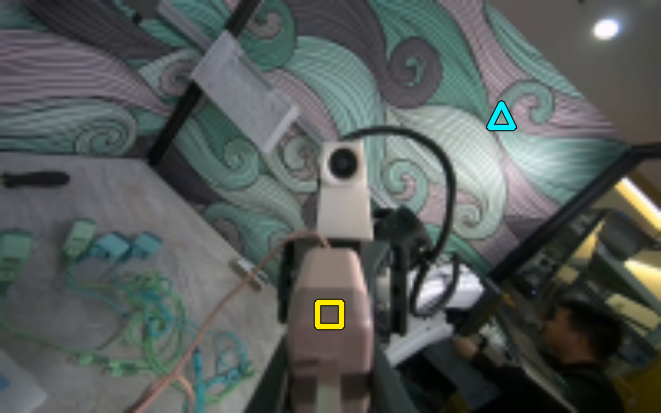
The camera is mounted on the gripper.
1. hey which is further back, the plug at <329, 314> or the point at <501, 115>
The point at <501, 115>.
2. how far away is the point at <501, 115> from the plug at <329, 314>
~788 millimetres.
